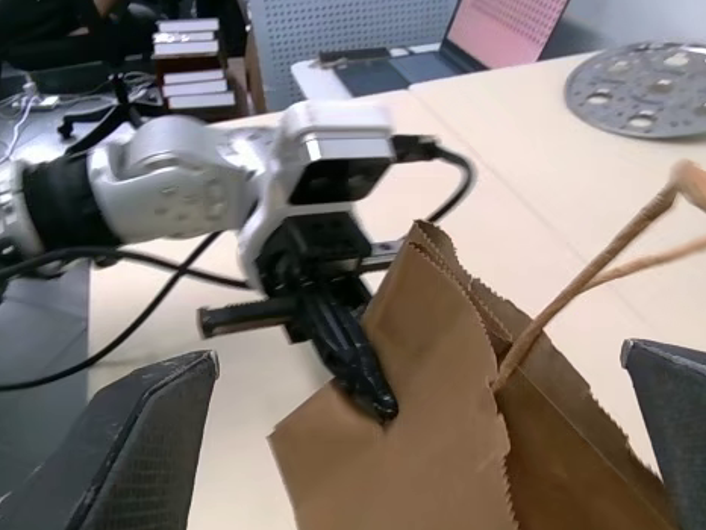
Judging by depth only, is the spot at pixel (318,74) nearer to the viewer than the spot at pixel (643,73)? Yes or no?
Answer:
no
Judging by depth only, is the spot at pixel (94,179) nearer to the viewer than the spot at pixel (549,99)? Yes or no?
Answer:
yes
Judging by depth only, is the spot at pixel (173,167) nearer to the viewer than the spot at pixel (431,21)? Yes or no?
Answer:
yes
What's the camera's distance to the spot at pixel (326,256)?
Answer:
~275 millimeters
